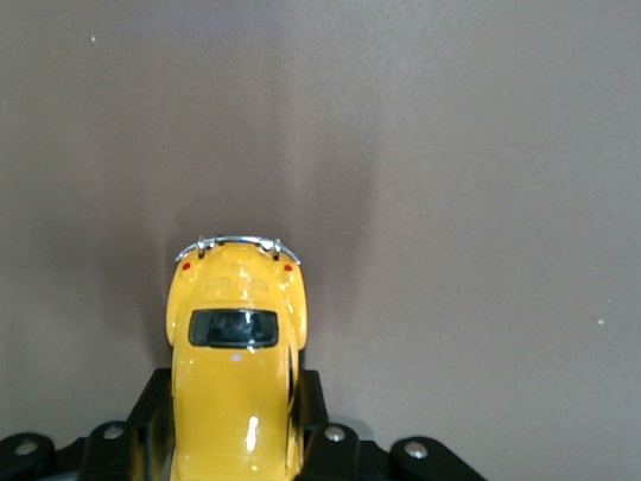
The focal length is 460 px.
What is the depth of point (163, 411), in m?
0.140
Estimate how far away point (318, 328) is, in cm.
16.8
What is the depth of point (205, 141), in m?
0.156
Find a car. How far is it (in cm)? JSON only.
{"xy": [235, 311], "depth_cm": 13.7}
